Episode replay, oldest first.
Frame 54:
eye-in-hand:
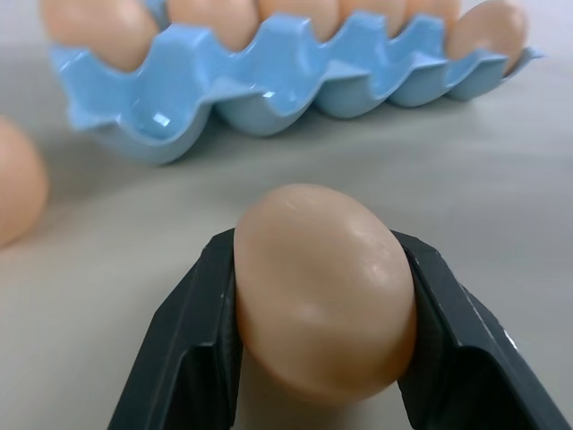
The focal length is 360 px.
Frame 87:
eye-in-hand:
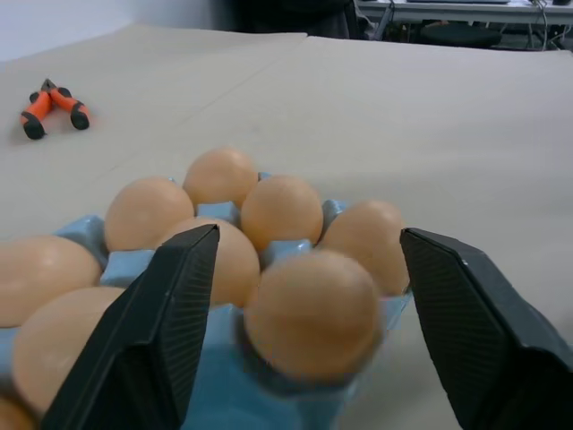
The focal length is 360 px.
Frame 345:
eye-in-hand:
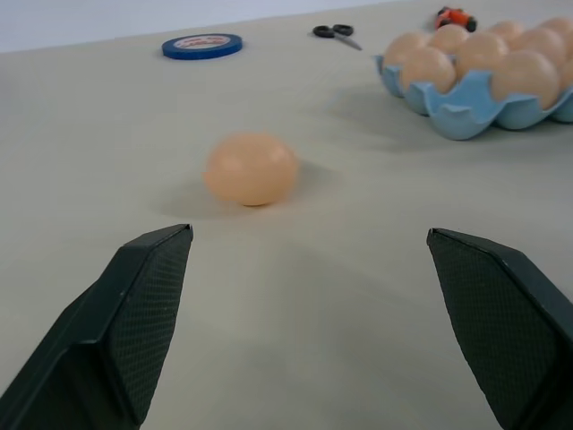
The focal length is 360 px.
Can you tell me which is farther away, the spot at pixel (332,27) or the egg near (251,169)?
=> The more distant is the spot at pixel (332,27).
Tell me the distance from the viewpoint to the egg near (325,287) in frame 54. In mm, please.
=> 66 mm or so.
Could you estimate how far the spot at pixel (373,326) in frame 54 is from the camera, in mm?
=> Maybe 63 mm.
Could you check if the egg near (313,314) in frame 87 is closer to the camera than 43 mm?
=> nope
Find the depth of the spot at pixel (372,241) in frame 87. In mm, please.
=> About 147 mm.
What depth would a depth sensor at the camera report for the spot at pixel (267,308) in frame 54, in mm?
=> 66 mm, roughly.
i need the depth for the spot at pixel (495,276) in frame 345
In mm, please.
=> I'd estimate 72 mm.
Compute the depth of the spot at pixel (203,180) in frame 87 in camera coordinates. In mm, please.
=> Its depth is about 198 mm.
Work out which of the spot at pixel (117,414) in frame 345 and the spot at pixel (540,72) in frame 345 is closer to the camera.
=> The spot at pixel (117,414) in frame 345 is closer to the camera.
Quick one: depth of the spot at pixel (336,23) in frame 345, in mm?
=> It's 675 mm away.
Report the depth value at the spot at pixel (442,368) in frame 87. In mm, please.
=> The spot at pixel (442,368) in frame 87 sits about 76 mm away.
